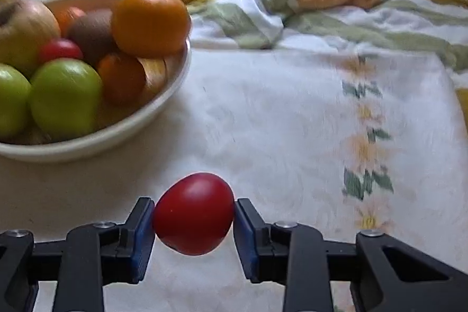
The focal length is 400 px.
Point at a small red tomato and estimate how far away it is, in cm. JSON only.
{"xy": [192, 217], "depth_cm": 12.8}
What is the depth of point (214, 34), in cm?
57.2
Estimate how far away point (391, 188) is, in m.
0.234
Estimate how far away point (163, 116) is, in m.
0.285
